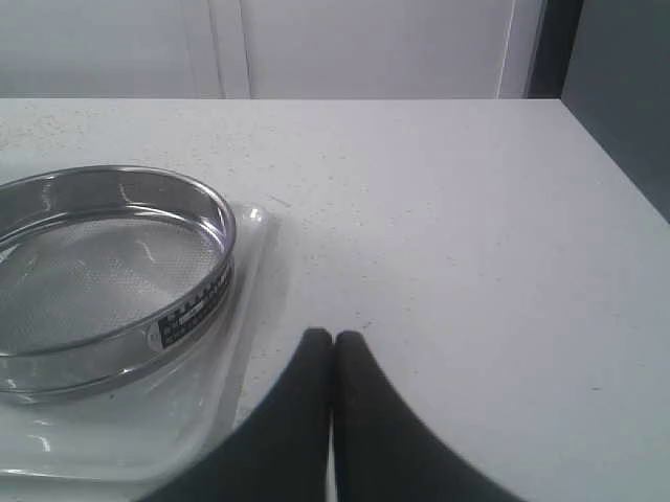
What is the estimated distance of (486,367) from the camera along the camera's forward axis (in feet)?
1.096

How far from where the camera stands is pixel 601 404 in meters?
0.309

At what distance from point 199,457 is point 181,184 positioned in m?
0.228

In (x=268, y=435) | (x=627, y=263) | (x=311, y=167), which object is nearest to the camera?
(x=268, y=435)

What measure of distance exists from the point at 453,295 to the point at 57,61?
851 millimetres

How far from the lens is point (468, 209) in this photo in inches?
19.13

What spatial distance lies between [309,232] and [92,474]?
0.249 metres

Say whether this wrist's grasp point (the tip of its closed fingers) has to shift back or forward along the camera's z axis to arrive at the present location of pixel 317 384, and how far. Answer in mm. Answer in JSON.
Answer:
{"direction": "back", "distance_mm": 30}

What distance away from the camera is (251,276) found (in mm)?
411

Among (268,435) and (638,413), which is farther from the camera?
(638,413)

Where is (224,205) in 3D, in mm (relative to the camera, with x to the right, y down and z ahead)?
(-86, -18, 406)

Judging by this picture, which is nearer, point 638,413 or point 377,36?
point 638,413

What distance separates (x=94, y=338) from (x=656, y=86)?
63.0 centimetres

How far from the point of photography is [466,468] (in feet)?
0.219

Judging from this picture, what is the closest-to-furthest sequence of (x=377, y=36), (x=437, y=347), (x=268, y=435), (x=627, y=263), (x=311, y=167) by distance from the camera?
(x=268, y=435) < (x=437, y=347) < (x=627, y=263) < (x=311, y=167) < (x=377, y=36)

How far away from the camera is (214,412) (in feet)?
1.012

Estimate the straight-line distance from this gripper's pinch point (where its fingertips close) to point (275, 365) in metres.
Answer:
0.232

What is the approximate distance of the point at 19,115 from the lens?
0.722 meters

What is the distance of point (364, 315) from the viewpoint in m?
0.376

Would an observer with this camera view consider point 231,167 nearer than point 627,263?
No

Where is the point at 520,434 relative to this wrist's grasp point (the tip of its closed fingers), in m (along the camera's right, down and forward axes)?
(0.106, 0.085, 0.174)

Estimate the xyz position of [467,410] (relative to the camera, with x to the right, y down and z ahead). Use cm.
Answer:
(7.9, 10.8, 30.8)

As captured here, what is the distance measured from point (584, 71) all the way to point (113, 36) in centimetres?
78.1

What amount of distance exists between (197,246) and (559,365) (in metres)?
0.291

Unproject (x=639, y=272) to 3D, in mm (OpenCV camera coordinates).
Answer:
(237, 34, 405)

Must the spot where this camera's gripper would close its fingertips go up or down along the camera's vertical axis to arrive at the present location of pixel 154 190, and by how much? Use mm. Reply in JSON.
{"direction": "up", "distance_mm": 65}

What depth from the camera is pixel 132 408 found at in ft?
1.035
